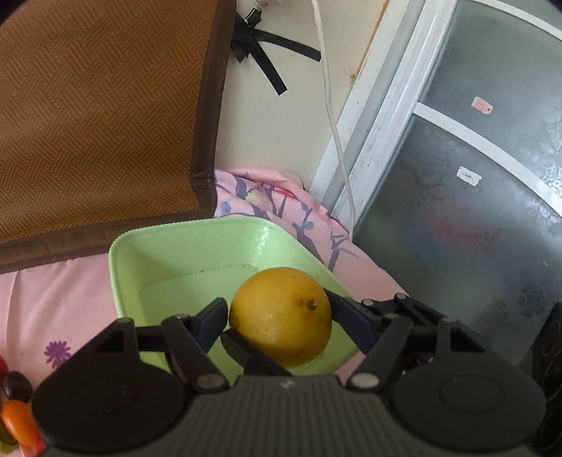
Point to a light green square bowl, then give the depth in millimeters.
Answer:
[197, 253], 242 millimeters

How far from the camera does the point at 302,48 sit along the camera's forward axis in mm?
323

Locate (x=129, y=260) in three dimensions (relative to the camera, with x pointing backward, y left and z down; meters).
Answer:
(-0.186, 0.130, 0.015)

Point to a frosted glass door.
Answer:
(474, 176)

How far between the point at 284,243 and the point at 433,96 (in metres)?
0.36

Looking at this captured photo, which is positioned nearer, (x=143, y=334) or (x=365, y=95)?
(x=143, y=334)

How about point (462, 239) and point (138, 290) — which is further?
point (462, 239)

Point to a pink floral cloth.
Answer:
(46,299)

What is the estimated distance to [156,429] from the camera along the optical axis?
38mm

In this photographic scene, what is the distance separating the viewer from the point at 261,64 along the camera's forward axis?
1.010ft

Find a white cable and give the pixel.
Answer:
(331, 116)

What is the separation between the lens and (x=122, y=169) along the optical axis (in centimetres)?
26.6

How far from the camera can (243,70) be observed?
0.30m

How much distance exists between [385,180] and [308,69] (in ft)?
0.78

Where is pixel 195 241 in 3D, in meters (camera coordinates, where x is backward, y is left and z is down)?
(-0.236, 0.087, 0.000)

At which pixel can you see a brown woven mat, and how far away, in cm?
(98, 116), 20.7 cm

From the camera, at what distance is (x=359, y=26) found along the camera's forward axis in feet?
1.12

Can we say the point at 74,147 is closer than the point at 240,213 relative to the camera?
Yes

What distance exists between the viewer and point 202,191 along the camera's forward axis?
342 mm

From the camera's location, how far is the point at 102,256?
0.741ft

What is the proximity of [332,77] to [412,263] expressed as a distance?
360mm

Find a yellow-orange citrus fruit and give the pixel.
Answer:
[281, 316]

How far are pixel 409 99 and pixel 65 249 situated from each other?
53.1 centimetres
